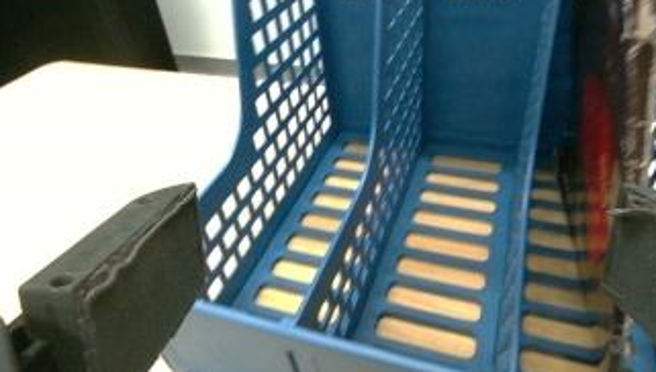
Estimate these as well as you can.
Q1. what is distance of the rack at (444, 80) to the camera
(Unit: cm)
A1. Roughly 34.6cm.

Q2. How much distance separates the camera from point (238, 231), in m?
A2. Maybe 0.286m.

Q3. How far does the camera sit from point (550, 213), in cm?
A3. It's 31.1cm away.

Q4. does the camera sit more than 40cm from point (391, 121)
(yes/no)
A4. no

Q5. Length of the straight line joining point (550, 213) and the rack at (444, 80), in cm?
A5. That's roughly 13.0cm.

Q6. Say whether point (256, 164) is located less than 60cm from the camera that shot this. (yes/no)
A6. yes

